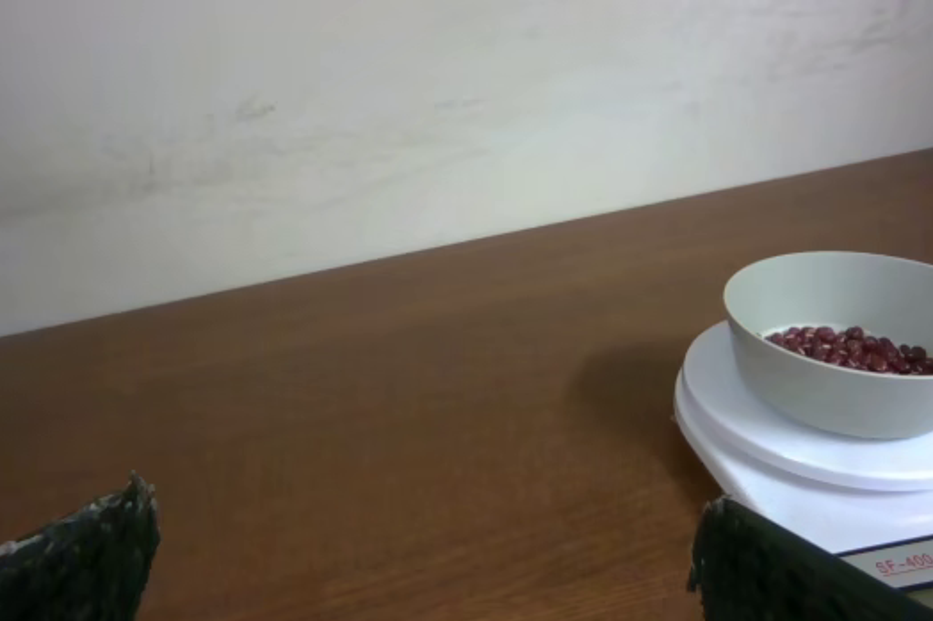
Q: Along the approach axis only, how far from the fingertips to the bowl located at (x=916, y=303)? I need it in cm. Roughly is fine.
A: Roughly 20 cm.
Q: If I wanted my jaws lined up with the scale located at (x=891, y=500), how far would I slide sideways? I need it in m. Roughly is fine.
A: 0.20 m to the right.
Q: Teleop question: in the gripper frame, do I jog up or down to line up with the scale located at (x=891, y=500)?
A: Down.
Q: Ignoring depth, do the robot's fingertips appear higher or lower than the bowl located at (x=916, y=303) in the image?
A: Lower.
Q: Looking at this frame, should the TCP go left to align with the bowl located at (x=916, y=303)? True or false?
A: False.
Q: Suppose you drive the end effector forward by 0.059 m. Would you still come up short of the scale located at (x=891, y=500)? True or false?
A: True.
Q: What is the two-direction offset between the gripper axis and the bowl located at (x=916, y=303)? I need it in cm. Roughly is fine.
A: 25 cm to the right, then 5 cm down.
